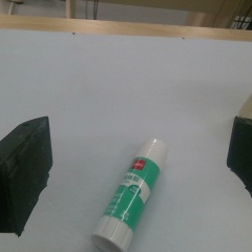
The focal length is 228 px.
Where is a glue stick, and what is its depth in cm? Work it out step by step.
Position in the image: (132, 191)
Edge pixels: (116, 189), (146, 202)
Apparent size = √((146 − 116)² + (202 − 189)²) = 33 px
True size ≈ 2.3 cm
Distance from the camera = focal length × true size / apparent size = 228 × 2.3 / 33 = 15.9 cm
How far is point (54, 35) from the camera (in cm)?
35.1
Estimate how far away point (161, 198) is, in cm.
19.1
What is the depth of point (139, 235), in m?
0.167
